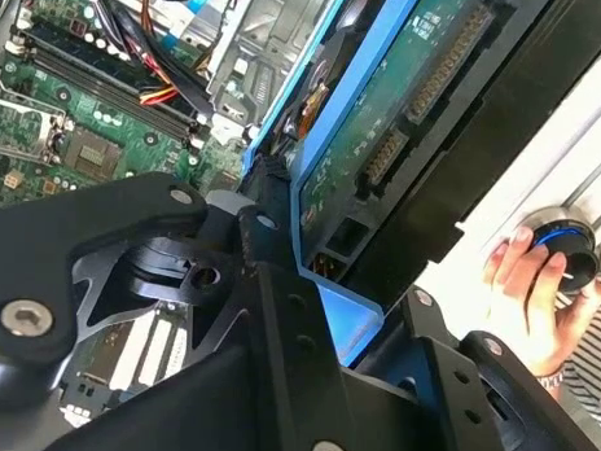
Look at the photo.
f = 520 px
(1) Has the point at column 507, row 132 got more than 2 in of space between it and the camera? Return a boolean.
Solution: true
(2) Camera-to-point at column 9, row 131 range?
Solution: 16 in
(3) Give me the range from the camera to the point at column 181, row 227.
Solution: 4 in
